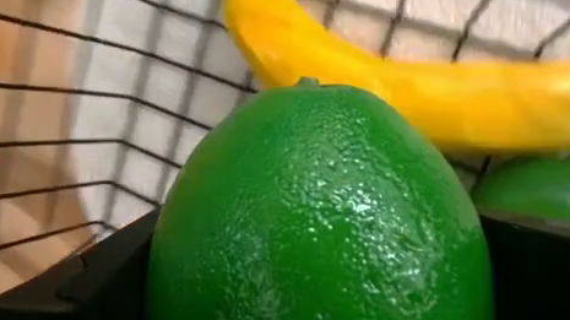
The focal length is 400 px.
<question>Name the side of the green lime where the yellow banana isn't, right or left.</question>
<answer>right</answer>
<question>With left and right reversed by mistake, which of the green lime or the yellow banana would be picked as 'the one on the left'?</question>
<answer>the green lime</answer>
